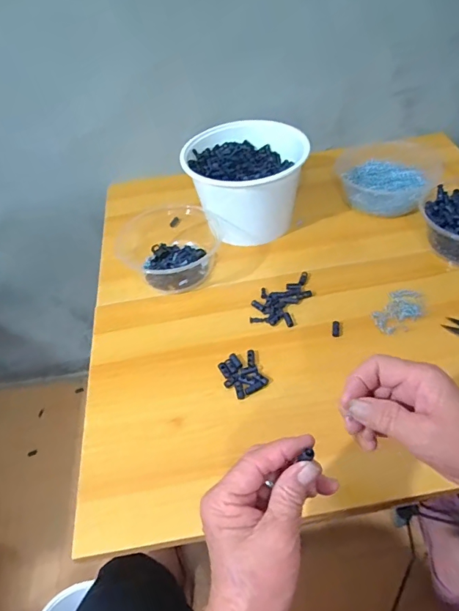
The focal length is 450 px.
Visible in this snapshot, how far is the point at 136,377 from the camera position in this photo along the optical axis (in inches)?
18.72

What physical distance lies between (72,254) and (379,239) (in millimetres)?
553

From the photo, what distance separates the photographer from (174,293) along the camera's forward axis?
55.9 centimetres

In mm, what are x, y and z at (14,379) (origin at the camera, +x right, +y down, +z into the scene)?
(-496, 171, 1033)

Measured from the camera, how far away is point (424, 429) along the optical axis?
27.3cm

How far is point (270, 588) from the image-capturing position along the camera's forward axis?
0.25 meters

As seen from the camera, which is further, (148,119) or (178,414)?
(148,119)

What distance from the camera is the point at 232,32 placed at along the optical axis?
2.060 ft

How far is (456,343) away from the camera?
0.47 metres

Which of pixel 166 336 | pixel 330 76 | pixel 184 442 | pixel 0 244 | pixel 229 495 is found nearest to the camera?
pixel 229 495

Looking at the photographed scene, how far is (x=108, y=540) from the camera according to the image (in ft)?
1.24

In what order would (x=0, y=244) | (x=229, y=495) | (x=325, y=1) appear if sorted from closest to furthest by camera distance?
(x=229, y=495) → (x=325, y=1) → (x=0, y=244)

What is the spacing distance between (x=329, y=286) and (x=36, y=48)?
0.53 meters

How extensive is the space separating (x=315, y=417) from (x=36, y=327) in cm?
71.7

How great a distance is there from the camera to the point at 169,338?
20.10 inches

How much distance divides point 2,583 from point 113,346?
1.902 ft

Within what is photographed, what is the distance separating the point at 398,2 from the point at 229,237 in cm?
39.1

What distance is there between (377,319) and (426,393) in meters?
0.22

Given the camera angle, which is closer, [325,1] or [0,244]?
[325,1]

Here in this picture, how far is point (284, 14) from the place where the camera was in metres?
0.61

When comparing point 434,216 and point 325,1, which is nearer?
point 434,216

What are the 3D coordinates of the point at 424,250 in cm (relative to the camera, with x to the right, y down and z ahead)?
(24.6, -7.0, 56.6)

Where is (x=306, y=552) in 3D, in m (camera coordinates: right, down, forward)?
(0.126, 0.406, 0.736)
